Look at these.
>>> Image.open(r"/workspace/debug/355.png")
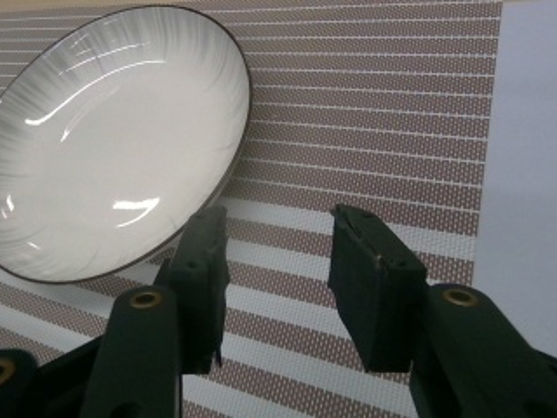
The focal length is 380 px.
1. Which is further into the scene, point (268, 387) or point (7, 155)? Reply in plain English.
Seen from the camera, of point (268, 387) and point (7, 155) the further one is point (7, 155).
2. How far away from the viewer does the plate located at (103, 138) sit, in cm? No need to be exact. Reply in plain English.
The estimated depth of the plate located at (103, 138) from the camera is 24 cm.
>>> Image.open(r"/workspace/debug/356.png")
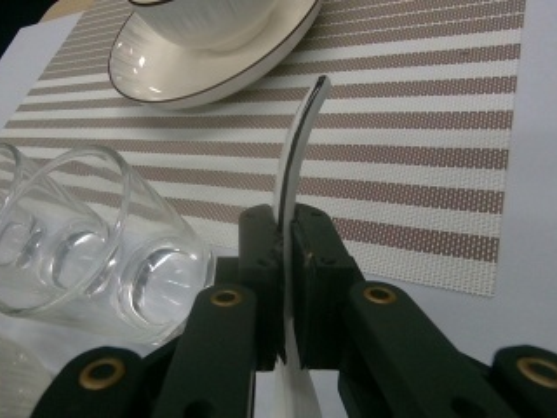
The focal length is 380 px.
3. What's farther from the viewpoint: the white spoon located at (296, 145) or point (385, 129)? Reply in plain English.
For the white spoon located at (296, 145) versus point (385, 129), the deeper object is point (385, 129).
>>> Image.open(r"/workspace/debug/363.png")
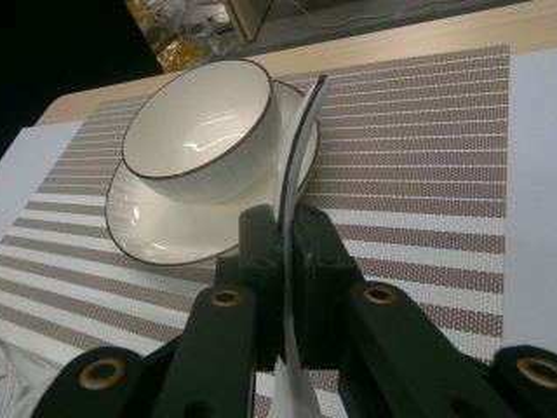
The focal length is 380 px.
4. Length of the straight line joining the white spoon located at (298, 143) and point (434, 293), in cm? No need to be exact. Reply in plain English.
Measured in 3D, the distance from the white spoon located at (298, 143) to point (434, 293) is 14 cm.
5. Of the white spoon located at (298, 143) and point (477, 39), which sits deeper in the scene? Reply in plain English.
Between the white spoon located at (298, 143) and point (477, 39), the one lying at greater depth is point (477, 39).
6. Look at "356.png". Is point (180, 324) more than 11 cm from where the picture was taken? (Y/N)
Y
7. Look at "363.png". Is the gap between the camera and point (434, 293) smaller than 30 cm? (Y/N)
Y
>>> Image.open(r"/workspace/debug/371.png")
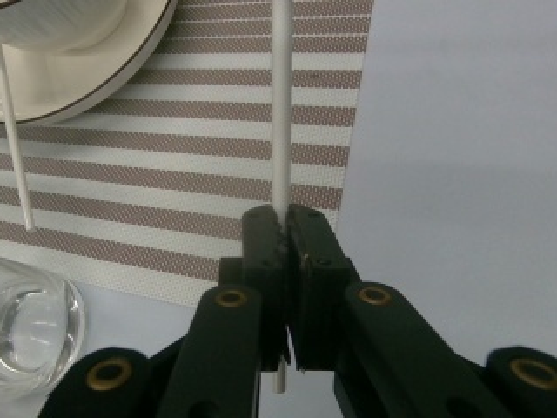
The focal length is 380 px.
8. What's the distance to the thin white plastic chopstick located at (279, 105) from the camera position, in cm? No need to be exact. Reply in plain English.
The estimated depth of the thin white plastic chopstick located at (279, 105) from the camera is 9 cm.
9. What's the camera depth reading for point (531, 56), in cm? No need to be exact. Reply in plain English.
Looking through the camera, point (531, 56) is about 19 cm away.
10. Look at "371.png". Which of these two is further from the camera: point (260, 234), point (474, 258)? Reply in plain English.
Comparing point (474, 258) and point (260, 234), the more distant object is point (474, 258).
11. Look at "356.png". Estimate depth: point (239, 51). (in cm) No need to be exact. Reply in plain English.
The distance between the lens and point (239, 51) is 28 cm.
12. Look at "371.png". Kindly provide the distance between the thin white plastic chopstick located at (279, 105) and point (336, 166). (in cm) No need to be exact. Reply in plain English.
The real-world distance between the thin white plastic chopstick located at (279, 105) and point (336, 166) is approximately 10 cm.
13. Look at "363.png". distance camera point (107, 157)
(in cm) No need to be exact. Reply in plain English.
The depth at point (107, 157) is 40 cm.
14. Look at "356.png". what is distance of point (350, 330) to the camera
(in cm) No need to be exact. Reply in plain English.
Measured from the camera, point (350, 330) is 7 cm away.
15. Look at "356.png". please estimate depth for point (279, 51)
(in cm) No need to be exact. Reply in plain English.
The depth of point (279, 51) is 23 cm.
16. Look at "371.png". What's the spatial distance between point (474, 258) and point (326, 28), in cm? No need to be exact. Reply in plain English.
The straight-line distance between point (474, 258) and point (326, 28) is 15 cm.
